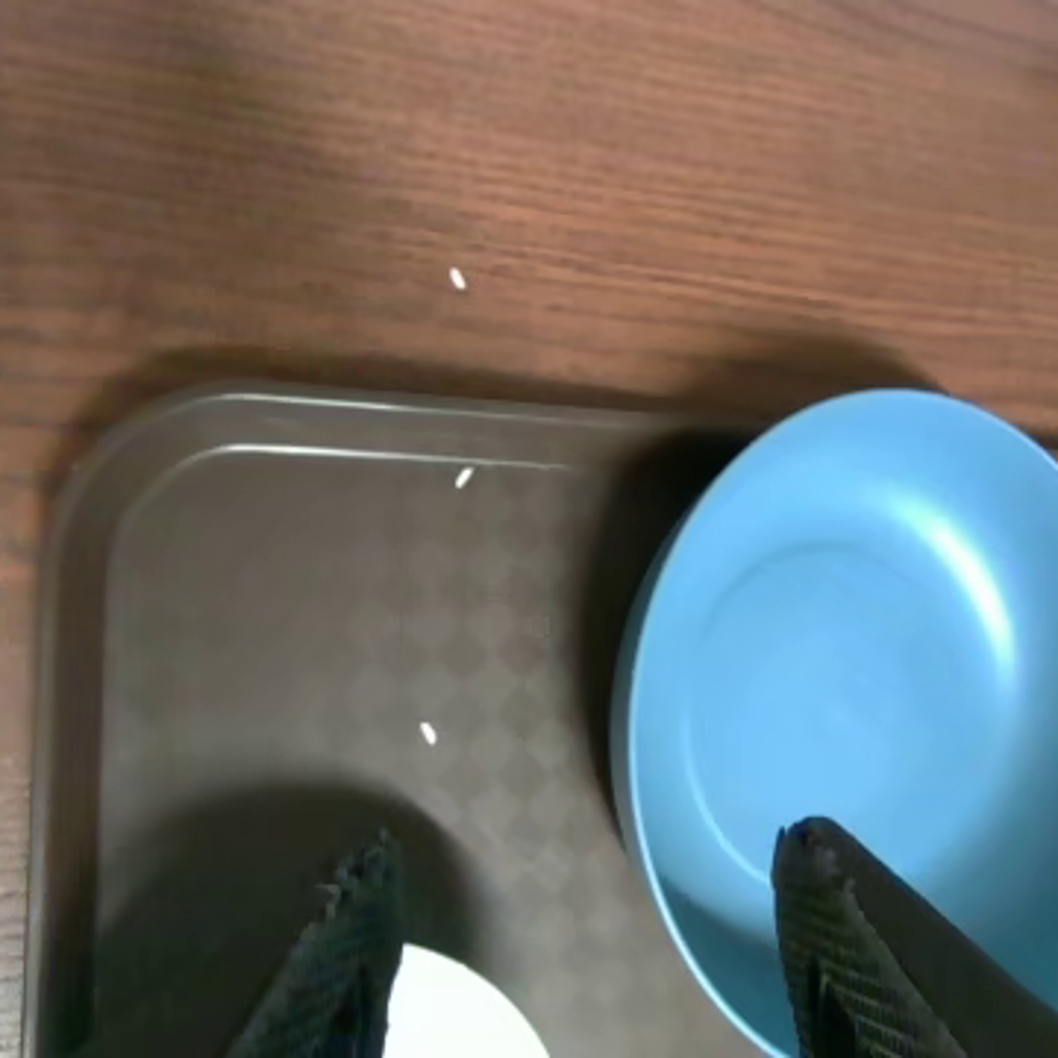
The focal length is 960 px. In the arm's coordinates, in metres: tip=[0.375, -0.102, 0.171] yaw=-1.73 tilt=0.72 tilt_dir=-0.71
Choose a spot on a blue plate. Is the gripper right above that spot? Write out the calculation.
Blue plate: at (889, 677)
Spot straight below the gripper: (296, 740)
Offset right in the image ≈ 0.197 m
Offset up in the image ≈ 0.017 m
Image right, in the arm's axes = (cos(yaw), sin(yaw)) = (cos(-1.73), sin(-1.73)) = (-0.159, -0.987)
Image up, in the arm's axes = (-sin(yaw), cos(yaw)) = (0.987, -0.159)
Move = offset right * image right + offset up * image up = 0.197 * (-0.159, -0.987) + 0.017 * (0.987, -0.159) = (-0.015, -0.197) m
Goal = tip + move = (0.375, -0.102) + (-0.015, -0.197) = (0.360, -0.299) m
Length of the move = sqrt((-0.015)^2 + (-0.197)^2) = 0.198 m
Lined up (within 0.02 m)? 0.198 >= 0.02, so no
